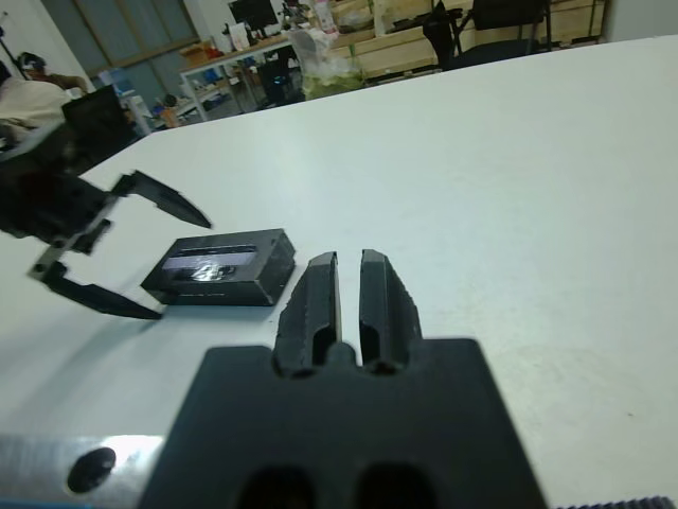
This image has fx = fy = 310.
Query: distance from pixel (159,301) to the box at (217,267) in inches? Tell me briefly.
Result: About 2.7 in.
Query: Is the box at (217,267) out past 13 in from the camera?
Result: Nope.
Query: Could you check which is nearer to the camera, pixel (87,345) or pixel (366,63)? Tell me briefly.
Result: Pixel (87,345), by the look of it.
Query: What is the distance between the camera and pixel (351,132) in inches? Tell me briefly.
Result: Looks like 18.7 in.
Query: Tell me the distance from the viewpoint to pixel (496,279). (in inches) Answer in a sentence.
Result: Pixel (496,279) sits about 7.8 in away.
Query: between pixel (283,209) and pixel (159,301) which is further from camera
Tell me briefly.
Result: Looks like pixel (283,209).
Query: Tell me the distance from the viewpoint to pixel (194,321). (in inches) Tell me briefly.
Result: 9.4 in from the camera.
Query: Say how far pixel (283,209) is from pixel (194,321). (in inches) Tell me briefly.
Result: Close to 6.2 in.
